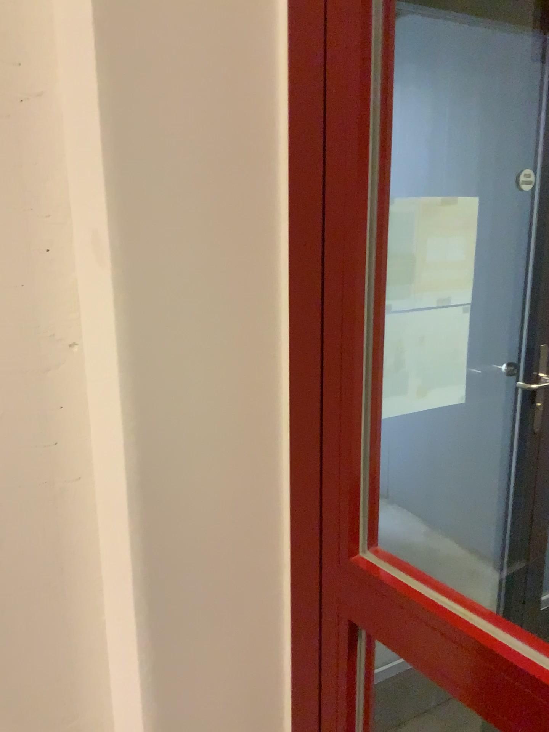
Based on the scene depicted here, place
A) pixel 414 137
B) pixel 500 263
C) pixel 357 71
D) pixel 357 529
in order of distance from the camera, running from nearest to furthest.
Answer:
pixel 357 71, pixel 357 529, pixel 500 263, pixel 414 137

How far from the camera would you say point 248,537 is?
0.90 meters

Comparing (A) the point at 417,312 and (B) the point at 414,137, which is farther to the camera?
(B) the point at 414,137

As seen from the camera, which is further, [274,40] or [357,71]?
[274,40]

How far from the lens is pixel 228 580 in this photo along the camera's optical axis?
89 cm

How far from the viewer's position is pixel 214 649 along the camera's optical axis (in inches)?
35.3

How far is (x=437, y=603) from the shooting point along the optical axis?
71cm

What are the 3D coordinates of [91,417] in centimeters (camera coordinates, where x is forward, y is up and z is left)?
(81, -8, 24)

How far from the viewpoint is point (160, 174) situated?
0.71m

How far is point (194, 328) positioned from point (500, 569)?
5.65ft

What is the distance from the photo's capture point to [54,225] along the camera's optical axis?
0.75 m

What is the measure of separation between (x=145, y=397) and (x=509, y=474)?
1.53 meters

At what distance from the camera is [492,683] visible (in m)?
0.65

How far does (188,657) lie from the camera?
2.85 ft

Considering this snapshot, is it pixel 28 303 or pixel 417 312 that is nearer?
pixel 28 303

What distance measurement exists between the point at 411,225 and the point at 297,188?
37.2 inches

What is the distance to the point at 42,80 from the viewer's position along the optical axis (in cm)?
71

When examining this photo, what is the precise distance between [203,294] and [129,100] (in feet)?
0.79

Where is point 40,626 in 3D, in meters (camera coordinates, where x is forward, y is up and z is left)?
(0.83, -0.37, 0.32)

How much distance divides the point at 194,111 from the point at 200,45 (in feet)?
0.25

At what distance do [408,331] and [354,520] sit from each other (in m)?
0.97

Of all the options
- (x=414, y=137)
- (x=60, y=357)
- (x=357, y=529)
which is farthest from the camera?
(x=414, y=137)

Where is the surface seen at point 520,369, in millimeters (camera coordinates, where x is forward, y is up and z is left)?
(1415, -25, -576)
